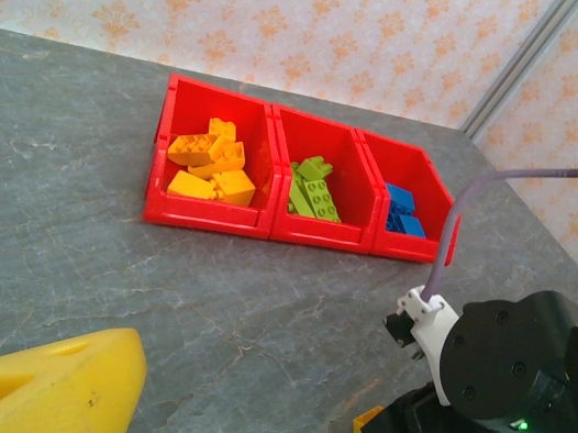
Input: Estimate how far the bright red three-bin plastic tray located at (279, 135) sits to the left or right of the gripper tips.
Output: left by 8.3 centimetres
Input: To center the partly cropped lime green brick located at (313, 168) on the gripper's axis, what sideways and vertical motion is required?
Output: left by 4.8 centimetres, down by 13.9 centimetres
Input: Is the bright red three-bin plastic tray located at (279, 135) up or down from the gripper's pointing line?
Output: down
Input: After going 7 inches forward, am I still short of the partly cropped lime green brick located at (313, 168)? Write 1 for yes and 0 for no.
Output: 1
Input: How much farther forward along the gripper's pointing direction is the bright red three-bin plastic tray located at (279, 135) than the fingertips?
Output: 39.6 centimetres
